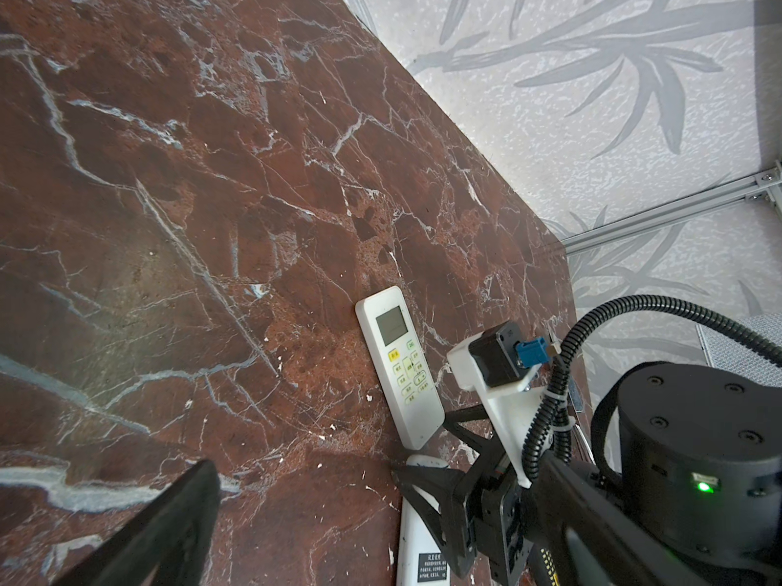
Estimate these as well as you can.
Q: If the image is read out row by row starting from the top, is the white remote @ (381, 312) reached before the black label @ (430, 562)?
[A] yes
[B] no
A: [A]
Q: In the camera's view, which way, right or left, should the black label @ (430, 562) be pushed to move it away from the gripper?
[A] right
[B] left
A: [A]
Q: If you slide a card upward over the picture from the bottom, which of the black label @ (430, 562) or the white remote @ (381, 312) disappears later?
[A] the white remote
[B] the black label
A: [A]
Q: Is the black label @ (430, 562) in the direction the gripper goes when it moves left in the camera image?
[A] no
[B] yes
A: [A]
